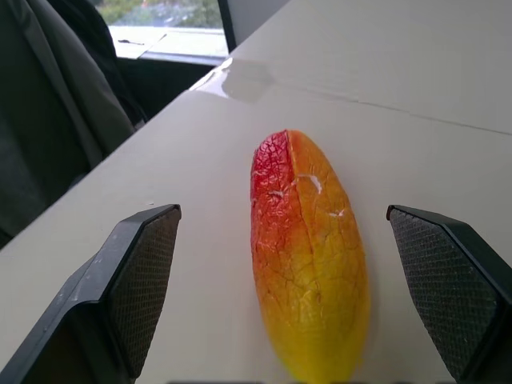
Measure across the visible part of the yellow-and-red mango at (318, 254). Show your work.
True size ~ 4.7 cm
Edges: (252, 264), (362, 248)
Apparent size = sqrt((362 - 252)**2 + (264 - 248)**2) = 111 px
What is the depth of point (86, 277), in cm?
6.2
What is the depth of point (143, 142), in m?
0.265
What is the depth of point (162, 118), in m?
0.286
